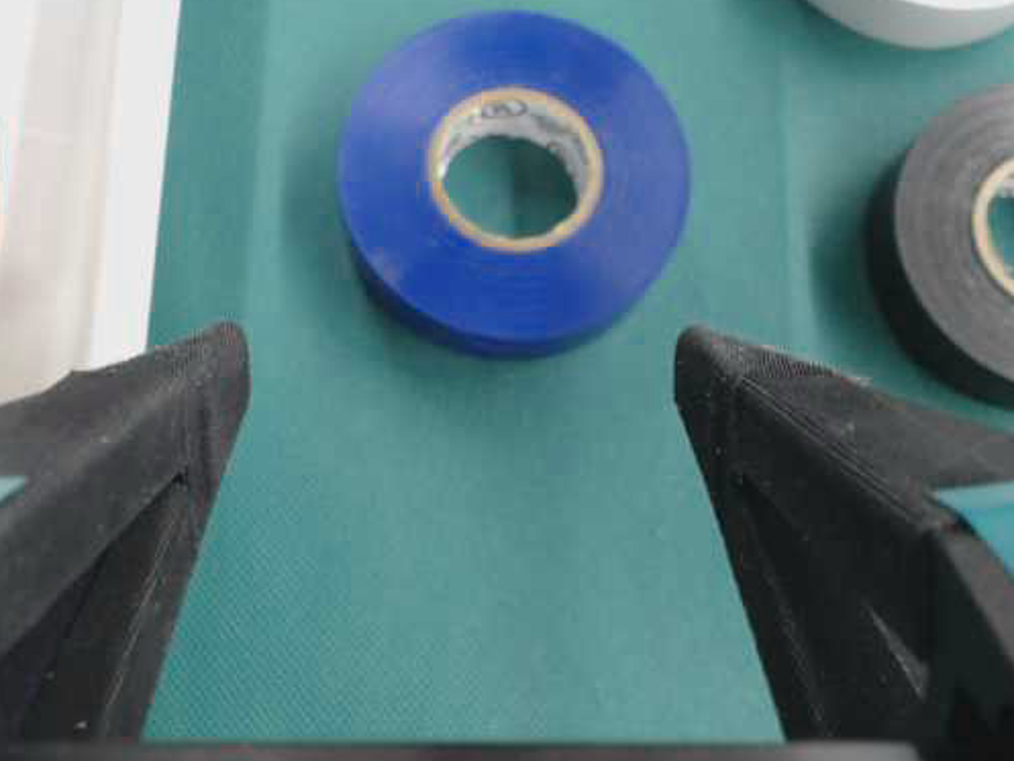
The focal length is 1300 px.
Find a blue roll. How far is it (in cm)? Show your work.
Position in the image: (523, 76)
Opposite edges: (339, 184), (688, 184)
Size in pixels = 688 - 339 = 349 px
Real size: about 7.3 cm
Depth = focal length * real size / size in pixels = 1300 * 7.3 / 349 = 27.2 cm
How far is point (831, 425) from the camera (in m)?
0.115
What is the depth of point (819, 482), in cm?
11.2
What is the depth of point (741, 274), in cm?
28.4
